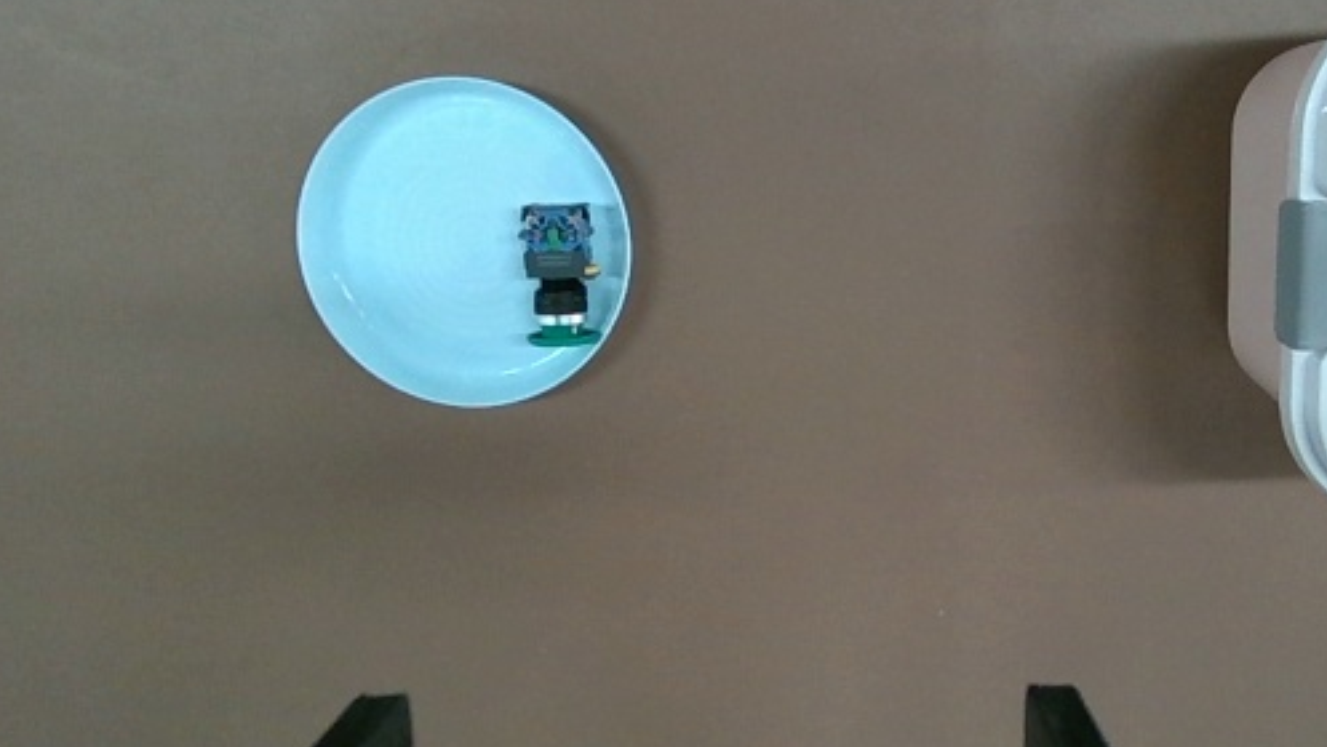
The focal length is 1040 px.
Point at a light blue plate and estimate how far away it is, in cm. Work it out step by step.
Position in the image: (417, 190)
Opposite edges: (463, 78), (463, 406)
Size in pixels = 406 − 78 = 328 px
Real size ≈ 18.4 cm
Distance from the camera = focal length × real size / size in pixels = 1040 × 18.4 / 328 = 58.3 cm
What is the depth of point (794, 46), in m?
0.565
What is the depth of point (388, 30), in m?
0.564
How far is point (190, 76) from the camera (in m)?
0.570
